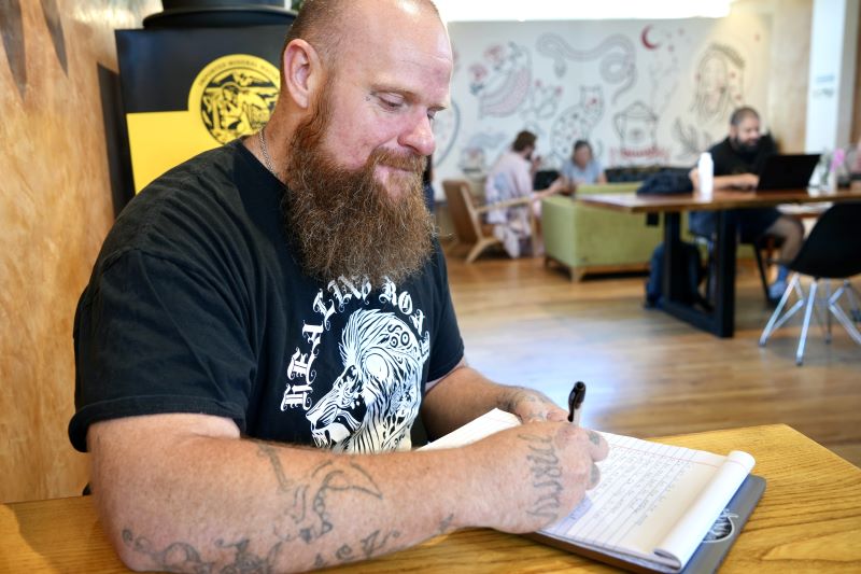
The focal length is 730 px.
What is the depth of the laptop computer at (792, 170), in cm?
451.2
